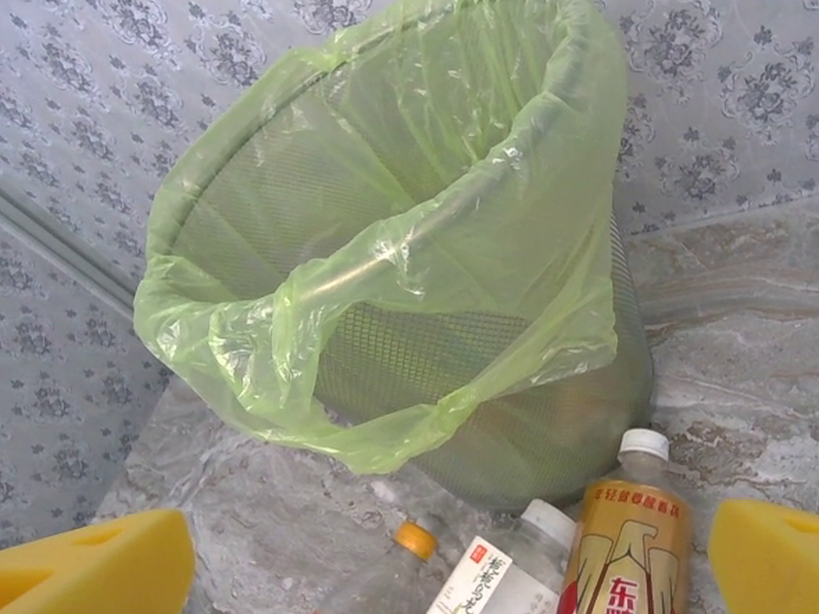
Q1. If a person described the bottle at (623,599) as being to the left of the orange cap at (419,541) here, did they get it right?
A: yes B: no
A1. B: no

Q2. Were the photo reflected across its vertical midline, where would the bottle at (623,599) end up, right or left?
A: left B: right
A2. A: left

